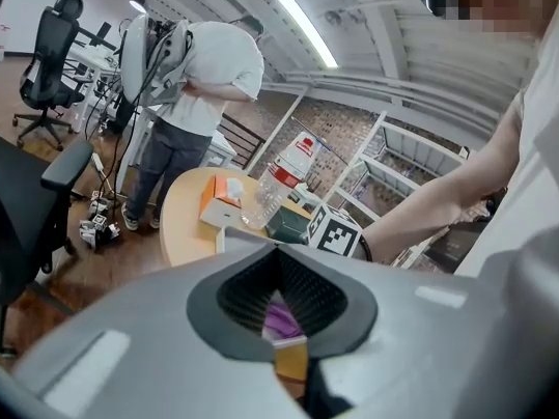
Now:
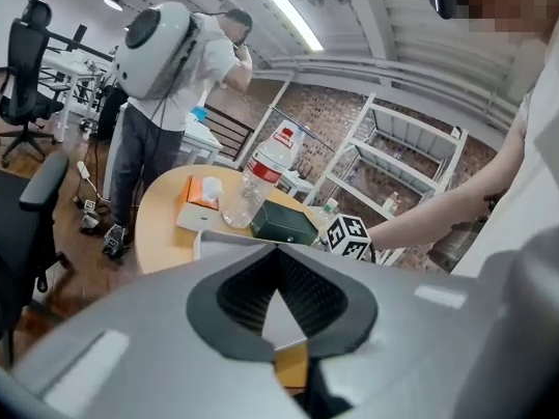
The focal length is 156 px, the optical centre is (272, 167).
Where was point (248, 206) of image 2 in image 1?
[263, 210]
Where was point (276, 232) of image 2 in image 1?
[290, 235]
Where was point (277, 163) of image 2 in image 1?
[297, 169]
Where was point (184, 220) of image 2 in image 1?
[208, 215]
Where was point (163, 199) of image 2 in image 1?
[187, 195]
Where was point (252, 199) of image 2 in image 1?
[268, 204]
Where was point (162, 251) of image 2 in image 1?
[187, 241]
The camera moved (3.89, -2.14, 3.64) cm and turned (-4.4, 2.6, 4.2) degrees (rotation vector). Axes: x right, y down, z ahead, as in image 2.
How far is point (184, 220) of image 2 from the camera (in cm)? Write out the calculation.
In image 1: (208, 215)
Lens distortion: too large to triangulate
Depth by eye ≈ 32.6 cm
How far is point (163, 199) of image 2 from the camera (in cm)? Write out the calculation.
In image 1: (187, 195)
Lens distortion: too large to triangulate
Depth by eye ≈ 36.9 cm
